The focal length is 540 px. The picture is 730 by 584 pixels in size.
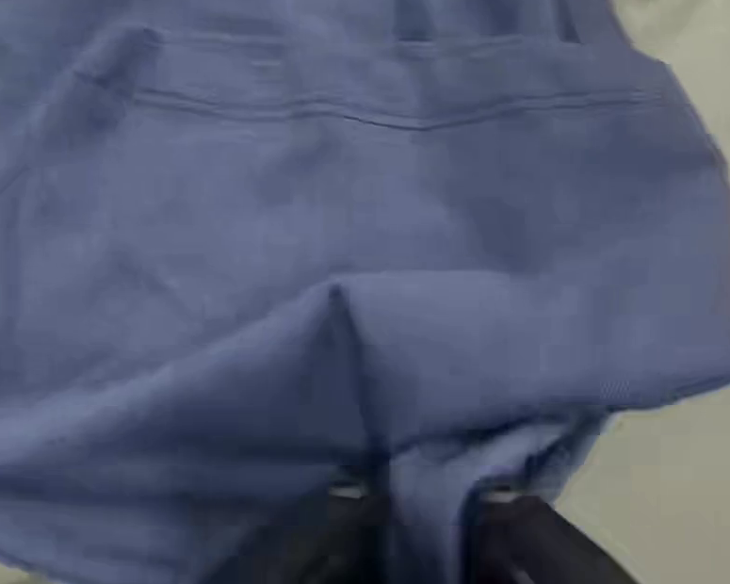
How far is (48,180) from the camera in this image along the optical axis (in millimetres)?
115

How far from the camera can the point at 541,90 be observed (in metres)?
0.109

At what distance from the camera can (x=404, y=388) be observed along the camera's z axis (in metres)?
0.091

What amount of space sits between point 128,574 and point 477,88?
0.126 metres

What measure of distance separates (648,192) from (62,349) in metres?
0.128

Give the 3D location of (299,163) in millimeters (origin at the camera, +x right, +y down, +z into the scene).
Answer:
(-14, -27, 110)

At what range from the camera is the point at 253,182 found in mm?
110

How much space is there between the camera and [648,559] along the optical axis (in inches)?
4.06

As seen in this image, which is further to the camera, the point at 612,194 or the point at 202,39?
the point at 202,39

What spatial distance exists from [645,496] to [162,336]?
4.32 inches

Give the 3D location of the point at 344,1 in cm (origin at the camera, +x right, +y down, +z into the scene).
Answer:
(-0.7, -7.5, 12.6)

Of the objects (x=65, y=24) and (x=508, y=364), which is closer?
(x=508, y=364)

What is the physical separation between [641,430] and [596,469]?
0.050 ft

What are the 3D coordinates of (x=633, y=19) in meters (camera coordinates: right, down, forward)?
(0.094, -0.094, 0.154)

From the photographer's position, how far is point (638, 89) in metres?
0.106

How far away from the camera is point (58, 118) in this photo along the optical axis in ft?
0.386

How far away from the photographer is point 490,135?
0.109m

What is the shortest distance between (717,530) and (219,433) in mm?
114

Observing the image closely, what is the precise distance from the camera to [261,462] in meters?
0.097

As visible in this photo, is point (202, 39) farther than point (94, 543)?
Yes
